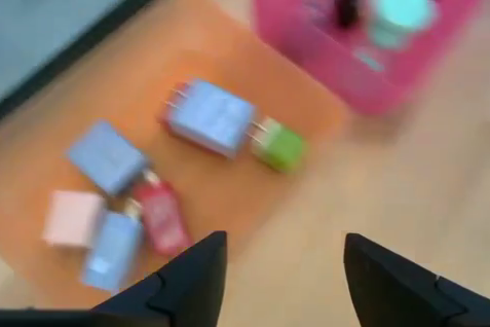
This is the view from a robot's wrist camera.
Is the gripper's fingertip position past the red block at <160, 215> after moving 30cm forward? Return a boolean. true
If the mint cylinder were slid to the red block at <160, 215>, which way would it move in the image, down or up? down
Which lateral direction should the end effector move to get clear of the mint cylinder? left
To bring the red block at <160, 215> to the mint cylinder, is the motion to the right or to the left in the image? right
